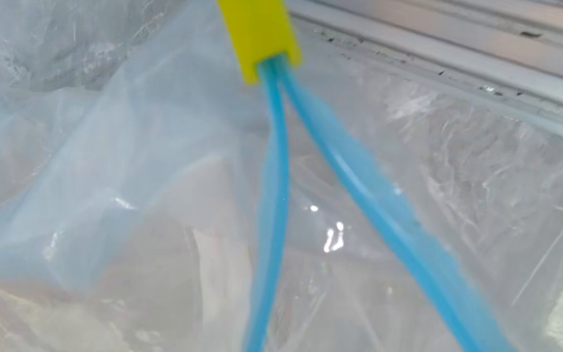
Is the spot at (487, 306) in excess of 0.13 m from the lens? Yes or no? Yes
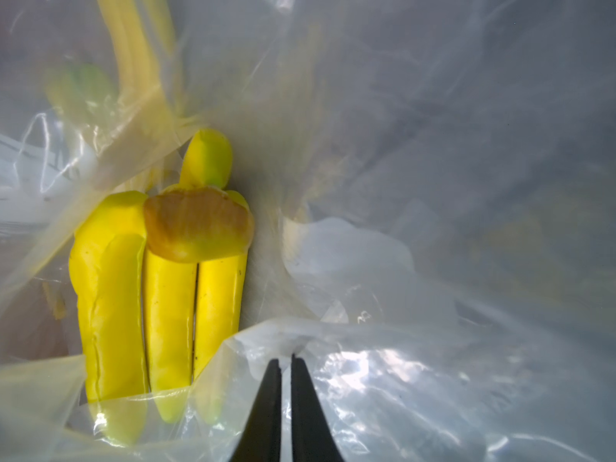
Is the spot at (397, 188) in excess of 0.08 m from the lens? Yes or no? Yes
